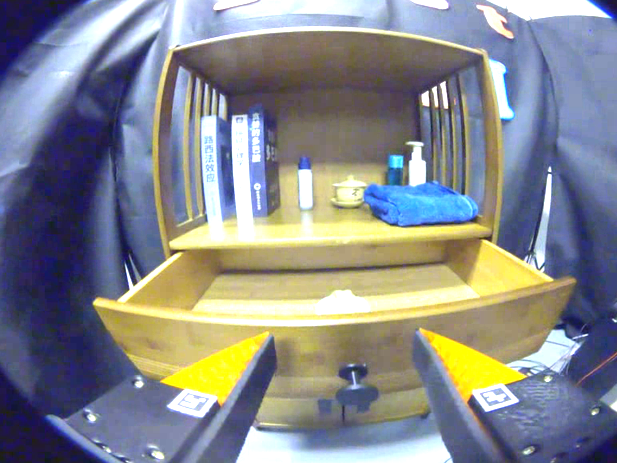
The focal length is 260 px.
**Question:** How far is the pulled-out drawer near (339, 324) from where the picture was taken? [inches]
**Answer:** Approximately 7 inches.

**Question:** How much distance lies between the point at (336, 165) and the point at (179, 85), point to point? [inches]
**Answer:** They're about 22 inches apart.

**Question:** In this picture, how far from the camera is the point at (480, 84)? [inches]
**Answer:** Roughly 13 inches.

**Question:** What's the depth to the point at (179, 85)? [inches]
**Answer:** Estimated at 22 inches.

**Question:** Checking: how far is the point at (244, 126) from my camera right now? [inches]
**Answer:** The point at (244, 126) sits about 19 inches away.

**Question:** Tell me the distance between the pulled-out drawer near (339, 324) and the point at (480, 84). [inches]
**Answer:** About 20 inches.

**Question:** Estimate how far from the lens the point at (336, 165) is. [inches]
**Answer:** 27 inches, roughly.

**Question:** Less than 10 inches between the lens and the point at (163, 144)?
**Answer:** no

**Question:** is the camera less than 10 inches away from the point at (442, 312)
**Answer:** yes

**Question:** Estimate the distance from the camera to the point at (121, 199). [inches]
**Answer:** The depth is 24 inches.

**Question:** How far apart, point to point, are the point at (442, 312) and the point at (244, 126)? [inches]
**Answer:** Best guess: 20 inches.

